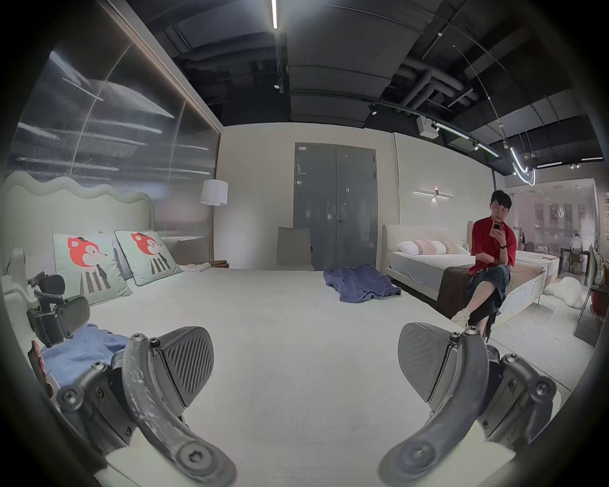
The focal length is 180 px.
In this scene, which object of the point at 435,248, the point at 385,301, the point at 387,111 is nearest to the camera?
the point at 385,301

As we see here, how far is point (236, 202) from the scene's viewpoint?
2.772 metres

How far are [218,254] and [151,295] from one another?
2.258m

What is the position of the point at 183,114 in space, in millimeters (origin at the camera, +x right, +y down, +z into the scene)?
(-1537, -1642, 1551)

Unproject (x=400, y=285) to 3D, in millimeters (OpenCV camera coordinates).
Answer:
(1383, 603, 2318)

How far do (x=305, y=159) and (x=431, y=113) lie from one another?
3.116 meters

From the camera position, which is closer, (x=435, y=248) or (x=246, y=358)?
(x=246, y=358)

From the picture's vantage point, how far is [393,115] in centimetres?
278.0

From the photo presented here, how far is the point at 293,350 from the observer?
40.7cm

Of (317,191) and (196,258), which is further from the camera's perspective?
(317,191)

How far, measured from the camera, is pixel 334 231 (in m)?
2.920

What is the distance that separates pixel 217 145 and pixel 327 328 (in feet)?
11.062

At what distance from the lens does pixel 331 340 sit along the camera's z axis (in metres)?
0.454

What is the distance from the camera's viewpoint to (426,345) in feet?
0.332

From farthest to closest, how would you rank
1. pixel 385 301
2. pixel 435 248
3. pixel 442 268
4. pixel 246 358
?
pixel 435 248, pixel 442 268, pixel 385 301, pixel 246 358

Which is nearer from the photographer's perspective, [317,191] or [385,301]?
[385,301]

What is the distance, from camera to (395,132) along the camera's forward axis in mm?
2795

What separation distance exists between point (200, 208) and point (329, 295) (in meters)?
2.409

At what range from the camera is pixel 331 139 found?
2.796 metres

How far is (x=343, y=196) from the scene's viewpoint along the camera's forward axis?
288.1 centimetres

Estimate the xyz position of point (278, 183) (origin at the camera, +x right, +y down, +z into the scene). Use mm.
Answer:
(-412, -985, 2812)

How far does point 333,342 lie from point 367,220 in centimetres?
275.7

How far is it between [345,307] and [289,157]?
8.999 feet
